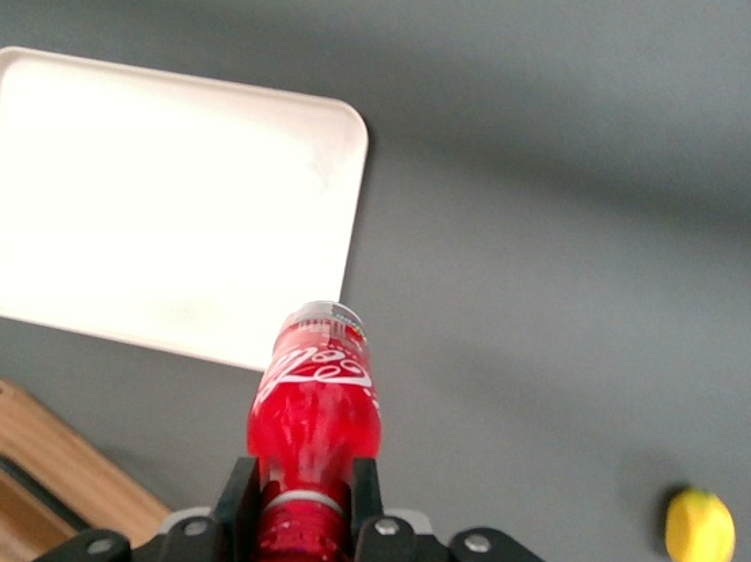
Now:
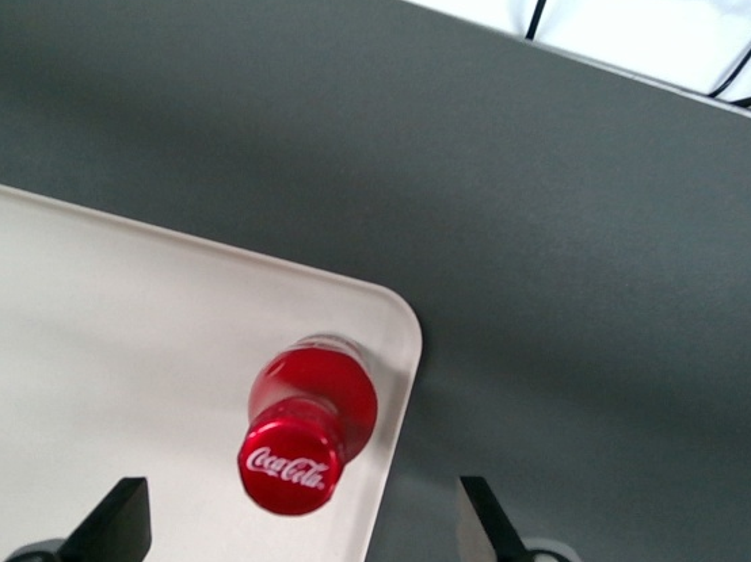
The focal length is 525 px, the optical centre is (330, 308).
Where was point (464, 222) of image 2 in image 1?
[390, 55]
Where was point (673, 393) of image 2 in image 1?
[537, 162]
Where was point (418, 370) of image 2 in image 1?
[366, 160]
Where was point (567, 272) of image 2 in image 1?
[462, 84]
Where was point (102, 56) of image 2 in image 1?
out of view
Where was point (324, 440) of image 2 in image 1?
moved
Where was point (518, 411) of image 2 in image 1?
[433, 181]
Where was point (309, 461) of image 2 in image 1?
moved
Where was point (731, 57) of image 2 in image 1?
out of view
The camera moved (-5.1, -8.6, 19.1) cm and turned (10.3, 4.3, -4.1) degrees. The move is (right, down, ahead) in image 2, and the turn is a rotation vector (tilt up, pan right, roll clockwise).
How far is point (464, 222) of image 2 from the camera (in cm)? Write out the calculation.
Match in image 1: (390, 55)
Lens distortion: small
Corrected for the turn = (390, 55) rotated by (-10.3, -4.3, 4.1) degrees = (361, 167)
Shift in x = 361 − 464 = -103 px
Pixels from centre = 361 − 330 = 31 px
Depth = (focal length × move right − pixels from centre × move ahead) ÷ shift = (525 × (-5.1) − 31 × 19.1) ÷ (-103) = (-2677.5 − 592.1) ÷ (-103) = -3269.6 ÷ (-103) = 31.7 cm
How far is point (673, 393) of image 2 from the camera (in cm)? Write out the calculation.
Match in image 1: (537, 162)
Lens distortion: small
Corrected for the turn = (537, 162) rotated by (-10.3, -4.3, 4.1) degrees = (493, 275)
Shift in x = 493 − 673 = -180 px
Pixels from centre = 493 − 330 = 163 px
Depth = (focal length × move right − pixels from centre × move ahead) ÷ shift = (525 × (-5.1) − 163 × 19.1) ÷ (-180) = (-2677.5 − 3113.3) ÷ (-180) = -5790.8 ÷ (-180) = 32.2 cm
